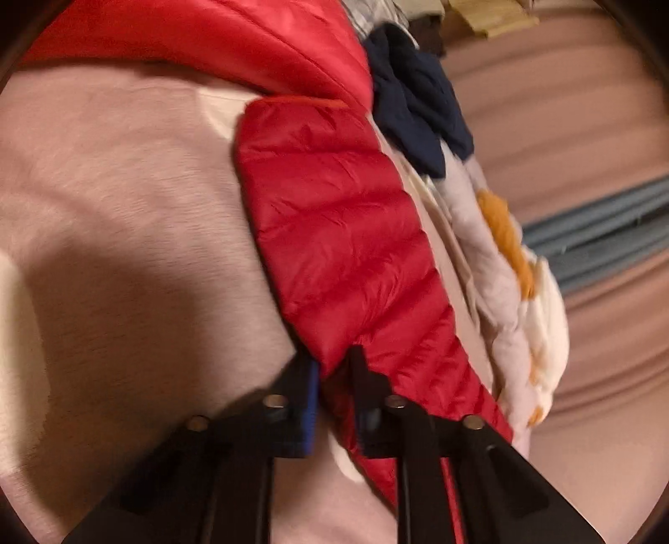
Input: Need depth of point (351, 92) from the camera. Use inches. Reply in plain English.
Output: It's roughly 6.2 in from the lens.
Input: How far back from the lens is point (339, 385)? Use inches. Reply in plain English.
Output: 4.1 in from the camera.
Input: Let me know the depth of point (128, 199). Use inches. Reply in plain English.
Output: The depth is 2.4 in.
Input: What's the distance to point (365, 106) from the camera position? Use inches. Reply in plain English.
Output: Point (365, 106) sits about 7.0 in away.
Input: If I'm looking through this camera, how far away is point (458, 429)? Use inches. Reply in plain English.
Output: Approximately 2.6 in.
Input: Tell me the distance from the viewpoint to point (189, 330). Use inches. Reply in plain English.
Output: About 2.8 in from the camera.
